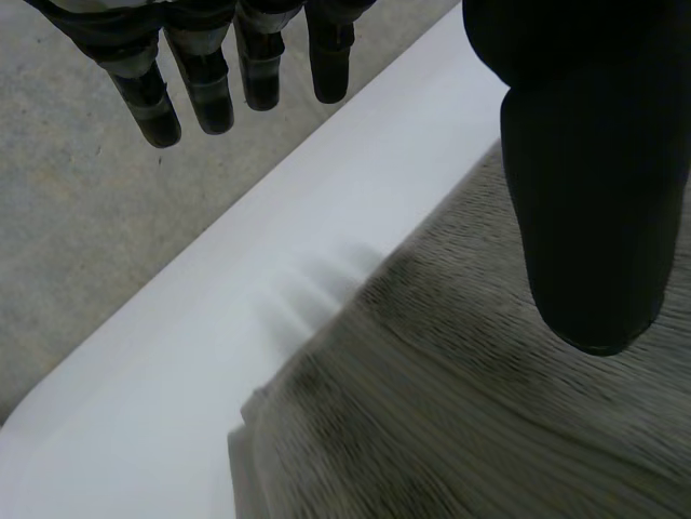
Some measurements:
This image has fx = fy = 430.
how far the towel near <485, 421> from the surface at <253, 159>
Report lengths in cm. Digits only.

48.7

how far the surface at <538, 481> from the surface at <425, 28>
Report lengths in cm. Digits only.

65.1

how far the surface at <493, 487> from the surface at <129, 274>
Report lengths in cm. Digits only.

51.6

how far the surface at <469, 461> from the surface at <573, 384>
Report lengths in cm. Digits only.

4.8

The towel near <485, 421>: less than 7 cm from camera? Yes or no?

no

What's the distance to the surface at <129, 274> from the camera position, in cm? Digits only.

53.8

